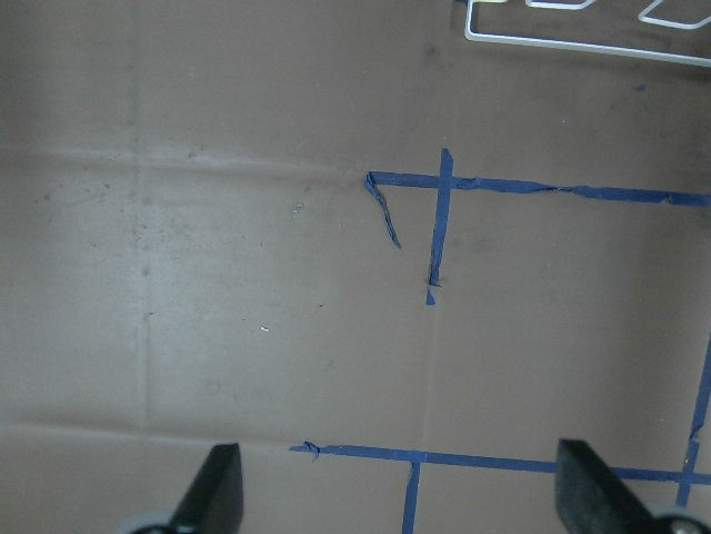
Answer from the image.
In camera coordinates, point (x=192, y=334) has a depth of 450 mm.
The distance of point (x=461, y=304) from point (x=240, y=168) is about 215 mm.
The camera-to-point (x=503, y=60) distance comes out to 401 mm.
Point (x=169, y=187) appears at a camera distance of 427 mm.
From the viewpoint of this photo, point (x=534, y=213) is 421 mm away.
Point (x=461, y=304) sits 437 mm from the camera.
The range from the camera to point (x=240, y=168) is 423 mm.
